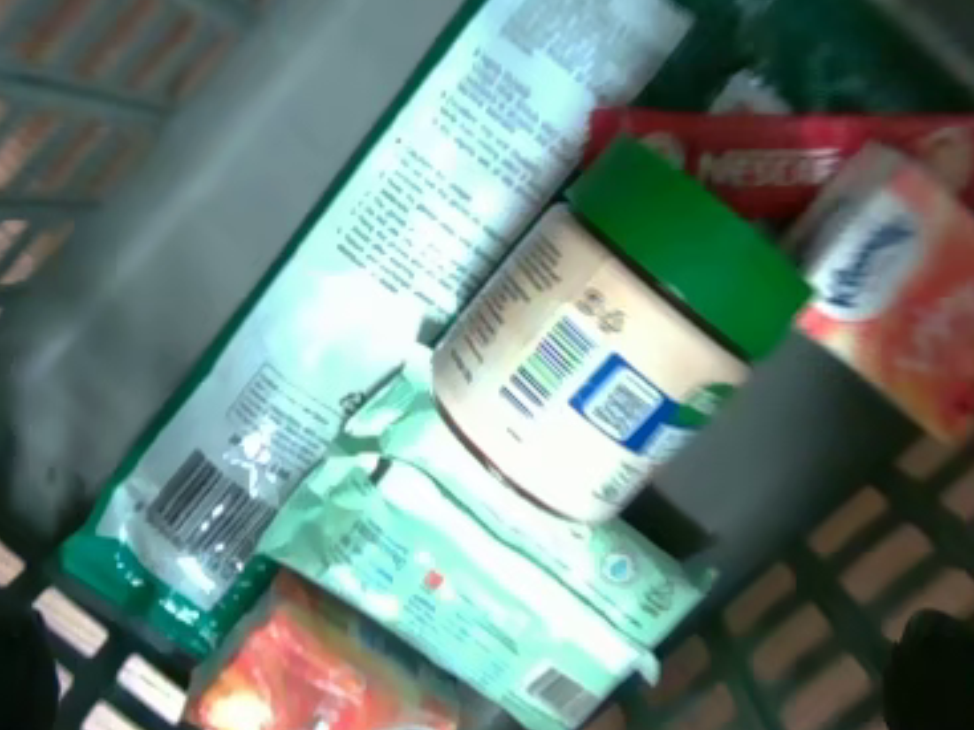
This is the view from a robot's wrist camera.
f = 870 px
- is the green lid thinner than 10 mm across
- Nope.
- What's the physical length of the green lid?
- 62 mm.
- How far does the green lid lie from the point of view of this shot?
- 201 mm.
